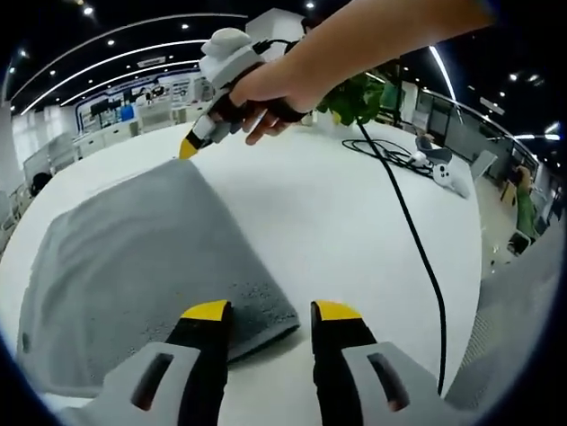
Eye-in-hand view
What's the camera's distance to the surface at [256, 253]? Answer in centimetres. Number only. 18.2
Can you estimate how far the surface at [162, 171] is from the surface at [181, 67]? Answer in centimetres. Number only. 661.4
the surface at [181, 67] further than 700cm from cam
Reply YES or NO. NO
How far are the surface at [438, 206] and the surface at [242, 133] from each other? Answer in centimetres. Number only. 58.3
Camera distance of the surface at [162, 171]? Answer in centimetres. Number only. 33.1
Find which of the surface at [438, 206] and the surface at [242, 133] lies farther from the camera. surface at [242, 133]
